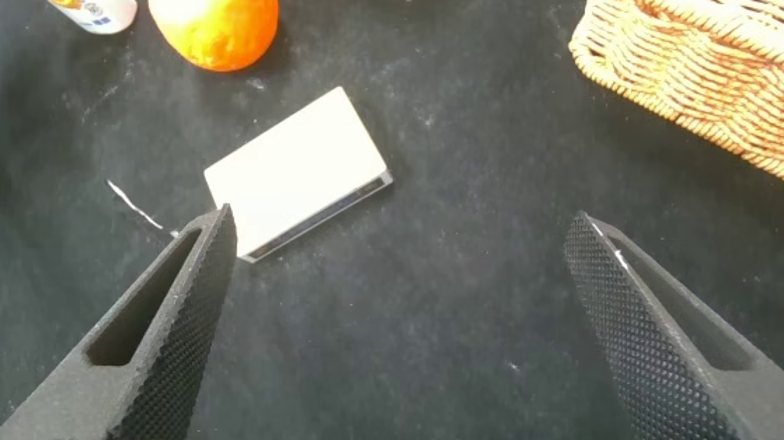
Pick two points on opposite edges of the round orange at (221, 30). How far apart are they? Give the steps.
Actual size ≈ 6.7 cm
Endpoints: (160, 30), (275, 30)
Apparent size = 275 − 160 = 115 px
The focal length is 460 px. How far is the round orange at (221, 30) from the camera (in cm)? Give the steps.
Distance = focal length × actual size ÷ apparent size = 460 × 6.7 ÷ 115 = 26.8 cm
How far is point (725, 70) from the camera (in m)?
0.179
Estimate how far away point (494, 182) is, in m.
0.240
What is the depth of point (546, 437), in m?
0.206
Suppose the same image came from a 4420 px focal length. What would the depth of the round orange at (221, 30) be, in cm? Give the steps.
Distance = focal length × actual size ÷ apparent size = 4420 × 6.7 ÷ 115 = 257.5 cm
